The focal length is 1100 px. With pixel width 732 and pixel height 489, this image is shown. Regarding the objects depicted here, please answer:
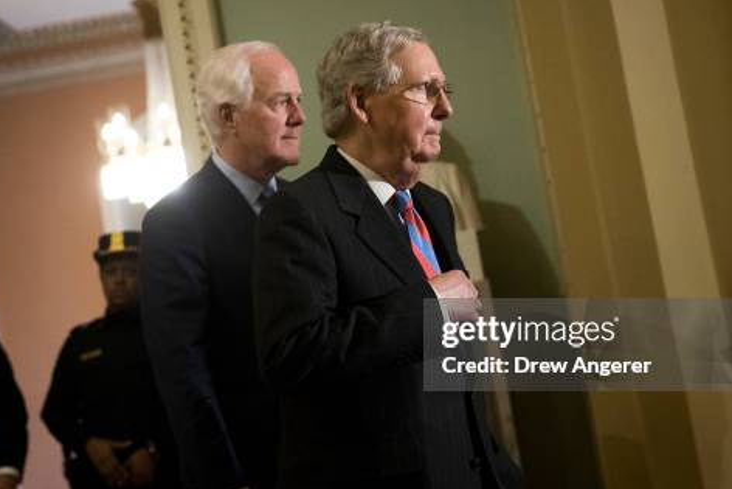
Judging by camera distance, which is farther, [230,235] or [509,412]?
[509,412]

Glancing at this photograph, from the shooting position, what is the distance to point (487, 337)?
5.38 ft

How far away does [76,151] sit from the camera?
864 centimetres

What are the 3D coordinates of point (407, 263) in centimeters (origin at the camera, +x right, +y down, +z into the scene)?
(6, 3, 157)

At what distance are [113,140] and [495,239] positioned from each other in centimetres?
271

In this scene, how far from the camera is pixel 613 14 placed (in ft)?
8.84

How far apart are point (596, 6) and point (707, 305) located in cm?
83

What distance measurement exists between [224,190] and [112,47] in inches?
274

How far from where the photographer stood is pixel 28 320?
8564mm

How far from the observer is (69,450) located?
364 centimetres

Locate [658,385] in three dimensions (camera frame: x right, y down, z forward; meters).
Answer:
(0.72, 0.35, 2.75)

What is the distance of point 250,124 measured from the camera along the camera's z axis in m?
2.07

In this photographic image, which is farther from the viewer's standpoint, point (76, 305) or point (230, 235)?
point (76, 305)

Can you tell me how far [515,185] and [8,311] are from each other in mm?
6417

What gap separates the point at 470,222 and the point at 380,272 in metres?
1.38

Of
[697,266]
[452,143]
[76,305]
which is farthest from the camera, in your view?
[76,305]

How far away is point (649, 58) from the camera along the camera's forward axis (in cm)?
263

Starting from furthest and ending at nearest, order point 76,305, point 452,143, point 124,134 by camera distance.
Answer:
point 76,305 → point 124,134 → point 452,143

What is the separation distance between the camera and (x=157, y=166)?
517 cm

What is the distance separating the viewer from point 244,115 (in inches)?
81.6

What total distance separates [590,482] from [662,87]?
1085 mm

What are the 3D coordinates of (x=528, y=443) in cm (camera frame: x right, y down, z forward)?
(44, 55, 304)

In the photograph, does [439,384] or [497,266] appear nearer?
[439,384]
